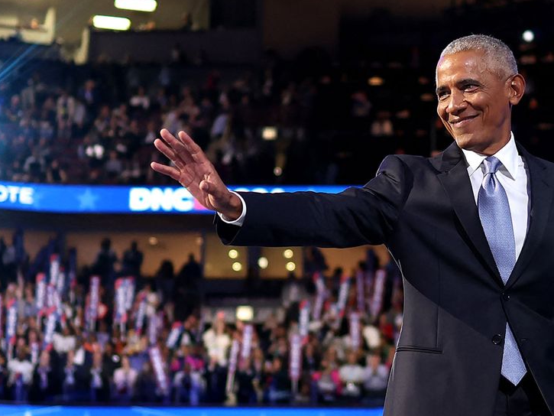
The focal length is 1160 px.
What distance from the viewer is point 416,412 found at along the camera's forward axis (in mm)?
2506

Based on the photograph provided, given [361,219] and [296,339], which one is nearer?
[361,219]

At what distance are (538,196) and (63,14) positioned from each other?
22.4 meters

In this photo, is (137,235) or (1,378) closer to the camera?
(1,378)

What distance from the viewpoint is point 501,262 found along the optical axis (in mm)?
2570

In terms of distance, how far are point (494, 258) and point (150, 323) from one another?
14.1m

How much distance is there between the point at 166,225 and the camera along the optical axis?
21702mm

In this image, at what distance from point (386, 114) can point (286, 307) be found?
15.0 feet

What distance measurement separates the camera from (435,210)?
2614mm

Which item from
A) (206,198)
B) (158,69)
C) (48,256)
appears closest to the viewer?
(206,198)

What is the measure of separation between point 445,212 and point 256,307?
16.7 m

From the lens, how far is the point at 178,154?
2.44 m

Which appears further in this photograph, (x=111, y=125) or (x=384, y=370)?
(x=111, y=125)

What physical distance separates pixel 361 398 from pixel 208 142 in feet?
19.0

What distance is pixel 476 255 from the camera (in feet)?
8.38

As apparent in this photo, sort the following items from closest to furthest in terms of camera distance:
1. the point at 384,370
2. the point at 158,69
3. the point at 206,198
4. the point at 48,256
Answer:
the point at 206,198, the point at 384,370, the point at 48,256, the point at 158,69

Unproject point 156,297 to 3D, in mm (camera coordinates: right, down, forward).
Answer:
(-1759, 1299, 17054)

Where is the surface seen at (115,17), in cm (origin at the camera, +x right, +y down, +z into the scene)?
(-337, -398, 2457)

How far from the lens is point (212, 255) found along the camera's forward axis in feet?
74.6

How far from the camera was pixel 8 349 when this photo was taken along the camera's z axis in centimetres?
1571

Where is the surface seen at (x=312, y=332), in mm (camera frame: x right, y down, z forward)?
(481, 1699, 15897)

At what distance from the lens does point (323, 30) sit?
78.1 feet

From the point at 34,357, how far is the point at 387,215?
45.2 ft
